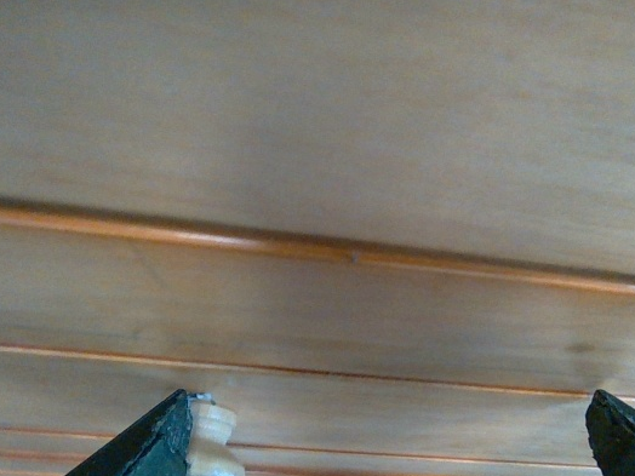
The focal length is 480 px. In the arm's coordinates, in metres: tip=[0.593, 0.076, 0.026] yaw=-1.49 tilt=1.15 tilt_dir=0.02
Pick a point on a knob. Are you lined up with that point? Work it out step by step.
Knob: at (213, 468)
Going straight down, the gripper lands at: (378, 402)
Gap right in the image: about -0.033 m
Gap up in the image: about -0.010 m
Image right, in the arm's axes = (cos(yaw), sin(yaw)) = (cos(-1.49), sin(-1.49)) = (0.081, -0.997)
Image up, in the arm's axes = (-sin(yaw), cos(yaw)) = (0.997, 0.081)
Move = gap right * image right + gap up * image up = -0.033 * (0.081, -0.997) + (-0.010) * (0.997, 0.081) = (-0.013, 0.032) m
New position = tip + move = (0.593, 0.076) + (-0.013, 0.032) = (0.580, 0.108) m
Length of the move = sqrt((-0.013)^2 + 0.032^2) = 0.035 m
Lined up (within 0.02 m)? 0.035 >= 0.02, so no
